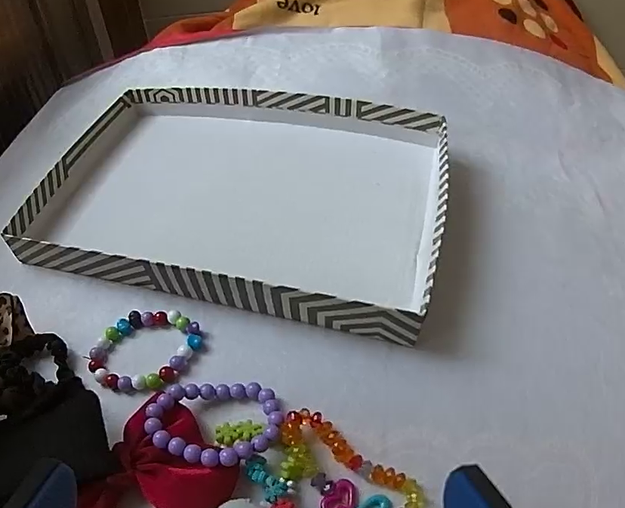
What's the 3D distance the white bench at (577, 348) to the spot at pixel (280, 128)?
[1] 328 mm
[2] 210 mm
1
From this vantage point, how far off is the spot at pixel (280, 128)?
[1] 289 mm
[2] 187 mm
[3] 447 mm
3
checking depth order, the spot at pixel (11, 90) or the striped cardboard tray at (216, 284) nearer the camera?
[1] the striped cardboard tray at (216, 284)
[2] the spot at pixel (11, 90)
1
